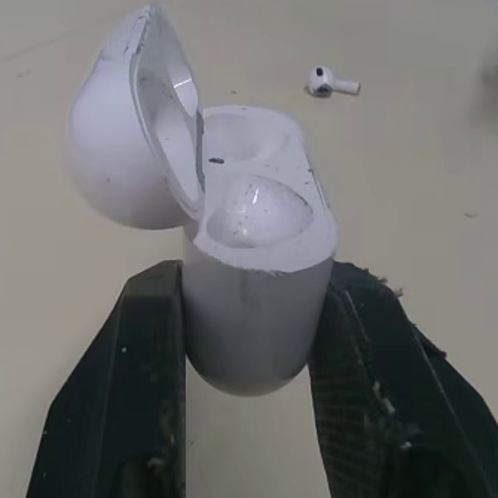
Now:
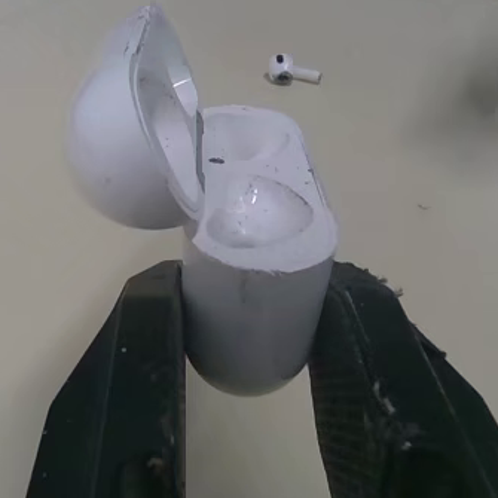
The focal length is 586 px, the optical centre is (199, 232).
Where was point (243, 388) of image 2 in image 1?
on the gripper
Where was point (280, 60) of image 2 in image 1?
[319, 73]
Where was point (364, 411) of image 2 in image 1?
on the gripper
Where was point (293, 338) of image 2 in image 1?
on the gripper
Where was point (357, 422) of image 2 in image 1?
on the gripper
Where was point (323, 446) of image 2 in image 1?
on the gripper
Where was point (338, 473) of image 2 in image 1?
on the gripper
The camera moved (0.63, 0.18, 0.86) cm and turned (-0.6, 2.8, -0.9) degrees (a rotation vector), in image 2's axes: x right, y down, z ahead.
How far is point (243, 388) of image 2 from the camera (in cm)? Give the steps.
Same point in image 1: it moves with the camera, so can't triangulate
Depth ≈ 8.3 cm
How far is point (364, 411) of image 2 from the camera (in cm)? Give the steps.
Same point in image 1: it moves with the camera, so can't triangulate
Depth ≈ 6.5 cm
